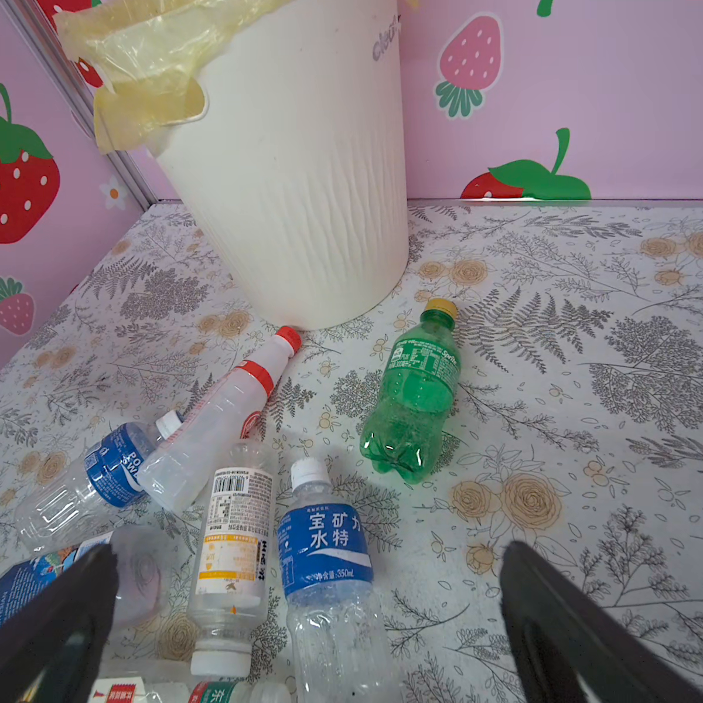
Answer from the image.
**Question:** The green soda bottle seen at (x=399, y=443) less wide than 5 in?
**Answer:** yes

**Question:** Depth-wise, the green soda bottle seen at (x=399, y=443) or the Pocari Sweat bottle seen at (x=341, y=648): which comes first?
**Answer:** the Pocari Sweat bottle

